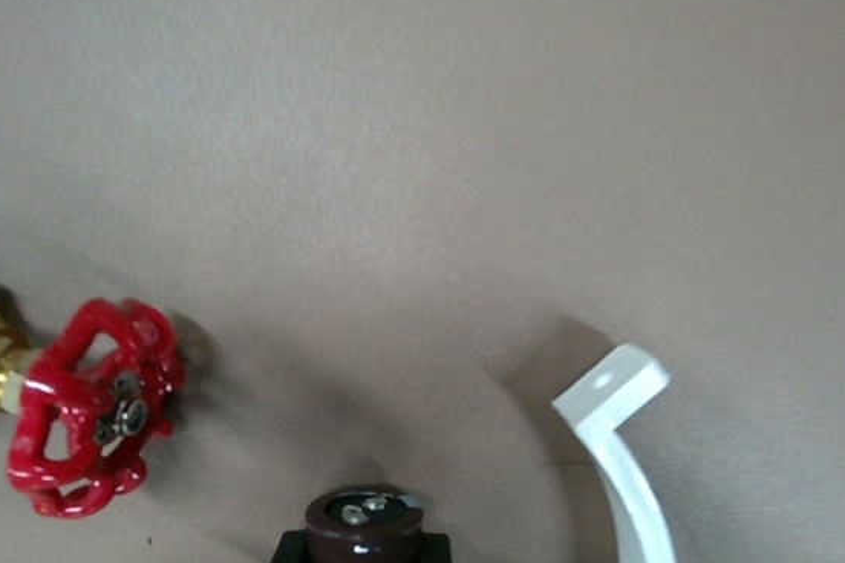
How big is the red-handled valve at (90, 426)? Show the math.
Actual size ≈ 4.8 cm
Opposite edges: (69, 516), (120, 304)
Apparent size = √((120 − 69)² + (516 − 304)²) = 218 px
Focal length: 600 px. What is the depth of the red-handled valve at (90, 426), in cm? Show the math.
Depth = focal length × actual size ÷ apparent size = 600 × 4.8 ÷ 218 = 13.2 cm
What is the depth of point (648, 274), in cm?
15.9
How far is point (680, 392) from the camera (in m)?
0.17
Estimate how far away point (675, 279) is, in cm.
16.0
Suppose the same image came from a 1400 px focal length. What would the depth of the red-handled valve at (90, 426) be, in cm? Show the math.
Depth = focal length × actual size ÷ apparent size = 1400 × 4.8 ÷ 218 = 30.8 cm
